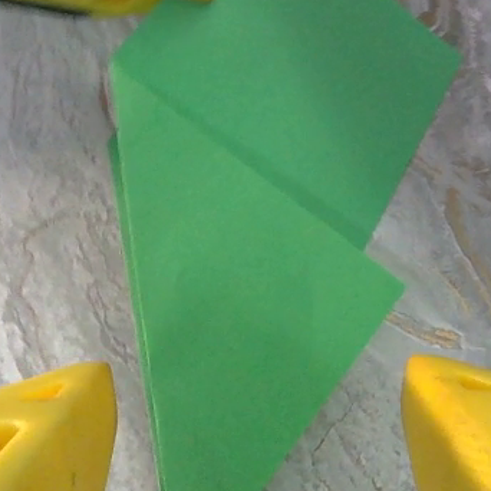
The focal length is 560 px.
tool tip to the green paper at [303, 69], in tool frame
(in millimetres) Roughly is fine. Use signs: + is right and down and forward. [+16, -25, +108]
